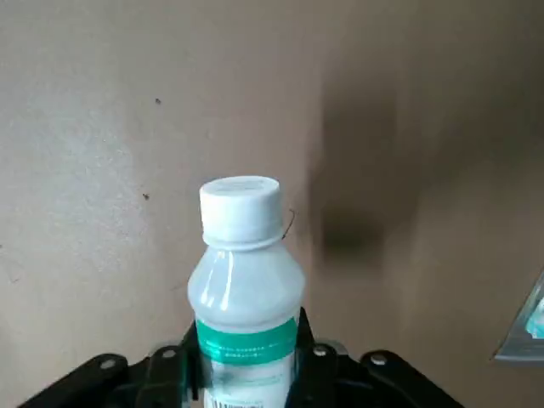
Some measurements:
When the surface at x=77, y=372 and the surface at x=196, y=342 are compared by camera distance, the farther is the surface at x=196, y=342.
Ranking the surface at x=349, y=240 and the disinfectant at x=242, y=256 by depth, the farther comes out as the surface at x=349, y=240.
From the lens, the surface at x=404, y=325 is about 21.4 centimeters away.
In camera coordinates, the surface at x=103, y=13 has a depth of 15.3 centimeters.
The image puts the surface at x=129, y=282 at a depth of 22.0 centimeters.
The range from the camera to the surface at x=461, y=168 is 16.9 centimeters.
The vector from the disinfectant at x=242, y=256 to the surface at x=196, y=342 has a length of 4.0 centimeters.
